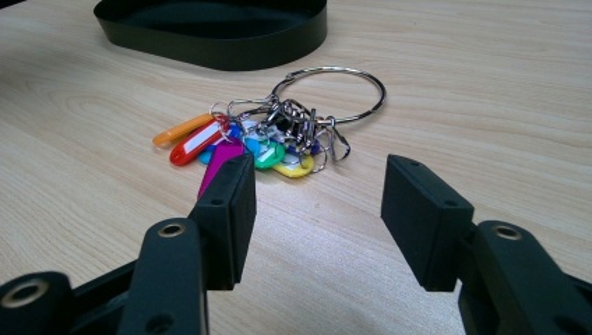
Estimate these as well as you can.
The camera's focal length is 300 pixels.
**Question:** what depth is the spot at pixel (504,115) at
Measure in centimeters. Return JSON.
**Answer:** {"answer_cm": 20.3}

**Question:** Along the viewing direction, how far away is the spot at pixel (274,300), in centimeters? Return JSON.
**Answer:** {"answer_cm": 13.2}

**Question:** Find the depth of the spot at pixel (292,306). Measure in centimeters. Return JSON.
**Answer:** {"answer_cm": 13.0}

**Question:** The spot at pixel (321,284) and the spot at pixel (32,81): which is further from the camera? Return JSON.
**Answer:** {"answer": "spot at pixel (32,81)"}

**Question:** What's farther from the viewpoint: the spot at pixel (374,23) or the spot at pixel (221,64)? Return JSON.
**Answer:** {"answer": "spot at pixel (374,23)"}

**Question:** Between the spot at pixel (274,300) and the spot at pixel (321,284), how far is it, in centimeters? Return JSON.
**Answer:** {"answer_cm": 2.2}

